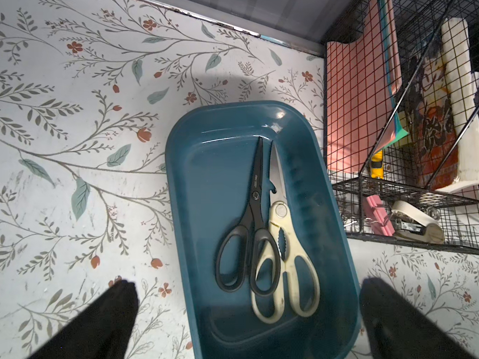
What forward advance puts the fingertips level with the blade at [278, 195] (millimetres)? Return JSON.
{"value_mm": 184}

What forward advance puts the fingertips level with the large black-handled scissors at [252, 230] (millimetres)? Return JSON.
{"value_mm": 149}

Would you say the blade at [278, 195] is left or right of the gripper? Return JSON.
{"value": "right"}

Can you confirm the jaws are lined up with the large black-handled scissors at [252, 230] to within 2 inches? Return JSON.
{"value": false}

